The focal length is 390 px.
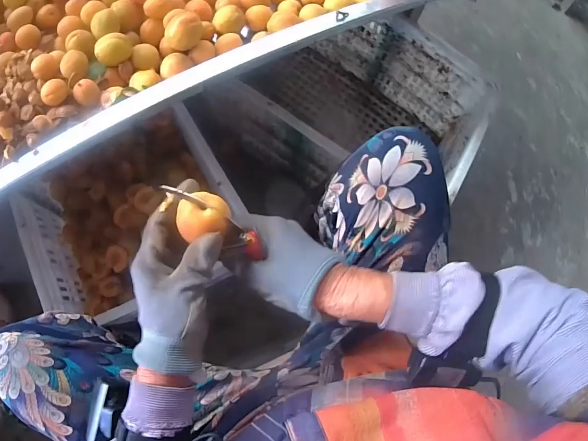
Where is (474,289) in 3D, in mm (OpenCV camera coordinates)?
(144, 55, 276)

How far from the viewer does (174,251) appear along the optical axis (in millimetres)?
292

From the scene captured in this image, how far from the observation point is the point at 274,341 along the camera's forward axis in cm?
80.5

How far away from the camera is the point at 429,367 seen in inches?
11.98

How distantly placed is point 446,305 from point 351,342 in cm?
15.0

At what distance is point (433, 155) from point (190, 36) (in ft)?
1.029

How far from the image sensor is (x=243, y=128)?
33.13 inches

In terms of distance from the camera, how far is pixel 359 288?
0.301 metres

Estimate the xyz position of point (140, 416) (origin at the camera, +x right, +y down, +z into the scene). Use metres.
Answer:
(-0.115, 0.162, 0.263)

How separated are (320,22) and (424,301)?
35.4 cm

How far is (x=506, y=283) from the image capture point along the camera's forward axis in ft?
0.907

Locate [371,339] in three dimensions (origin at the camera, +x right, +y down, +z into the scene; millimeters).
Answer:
(91, 133, 415)

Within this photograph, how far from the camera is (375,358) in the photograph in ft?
1.291

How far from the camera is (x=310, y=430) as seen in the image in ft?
0.811

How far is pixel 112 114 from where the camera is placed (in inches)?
15.06

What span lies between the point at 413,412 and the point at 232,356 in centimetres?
63.2
